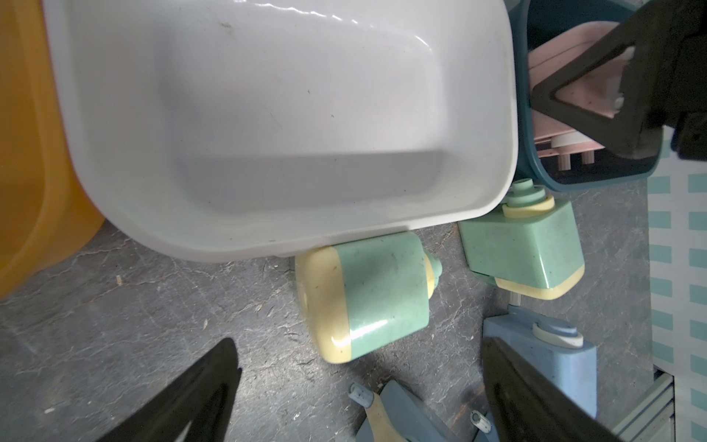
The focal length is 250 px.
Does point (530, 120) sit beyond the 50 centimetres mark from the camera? No.
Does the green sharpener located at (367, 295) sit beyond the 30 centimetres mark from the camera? No.
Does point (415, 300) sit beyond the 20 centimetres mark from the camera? No.
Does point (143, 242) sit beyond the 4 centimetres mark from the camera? Yes.
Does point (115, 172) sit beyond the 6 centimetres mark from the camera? Yes.
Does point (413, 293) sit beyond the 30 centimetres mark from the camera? No.
